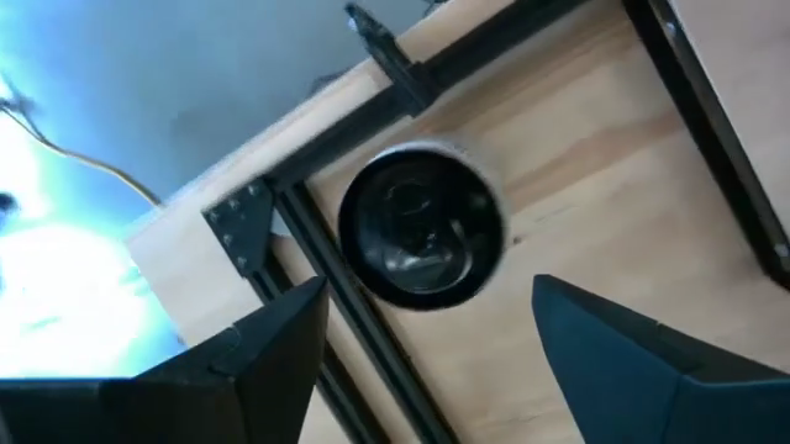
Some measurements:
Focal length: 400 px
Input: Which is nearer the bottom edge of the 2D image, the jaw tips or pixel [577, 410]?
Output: Pixel [577, 410] is closer to the bottom edge than the jaw tips.
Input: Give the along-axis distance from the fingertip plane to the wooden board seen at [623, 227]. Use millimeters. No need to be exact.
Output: Something like 143 millimeters.
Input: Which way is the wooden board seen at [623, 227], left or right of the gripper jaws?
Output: That's right.
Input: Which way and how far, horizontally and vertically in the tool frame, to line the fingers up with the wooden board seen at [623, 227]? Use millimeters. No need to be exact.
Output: The gripper should go 134 millimeters to the right and 33 millimeters down.
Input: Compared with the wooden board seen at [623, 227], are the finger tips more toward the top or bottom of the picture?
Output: The finger tips are closer to the bottom edge than the wooden board seen at [623, 227].
